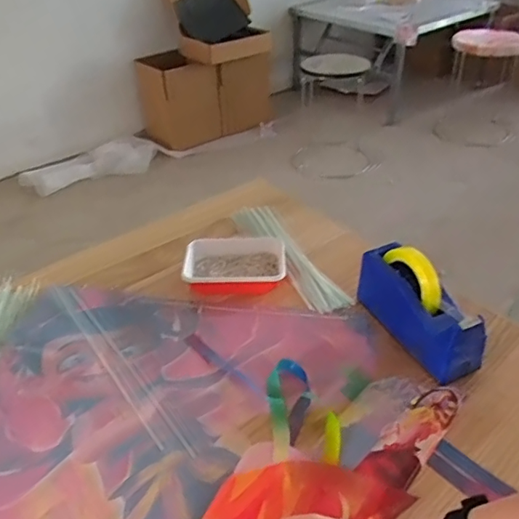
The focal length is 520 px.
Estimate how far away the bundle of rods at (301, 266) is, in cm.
93.6
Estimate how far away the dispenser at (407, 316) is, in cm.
73.0
